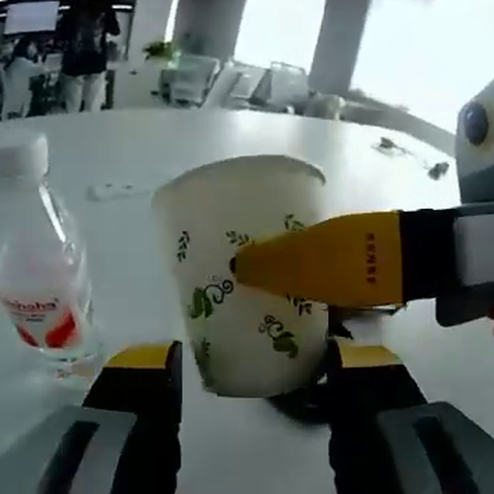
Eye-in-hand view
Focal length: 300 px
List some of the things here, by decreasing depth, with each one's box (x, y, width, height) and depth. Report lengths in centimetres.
- green potted plant: [143, 40, 34, 23]; 295.1 cm
- white chair: [170, 54, 50, 52]; 281.8 cm
- white chair: [267, 63, 43, 48]; 218.5 cm
- white chair: [200, 64, 41, 45]; 166.7 cm

